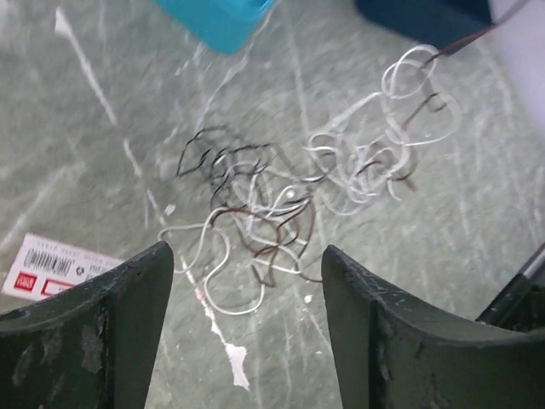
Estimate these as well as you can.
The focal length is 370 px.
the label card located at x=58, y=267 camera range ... 8.9 inches
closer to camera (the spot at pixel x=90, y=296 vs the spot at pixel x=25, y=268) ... the spot at pixel x=90, y=296
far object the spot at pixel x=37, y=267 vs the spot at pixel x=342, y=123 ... the spot at pixel x=342, y=123
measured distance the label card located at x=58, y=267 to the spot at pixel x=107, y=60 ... 6.5 inches
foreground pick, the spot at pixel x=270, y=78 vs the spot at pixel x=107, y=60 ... the spot at pixel x=107, y=60
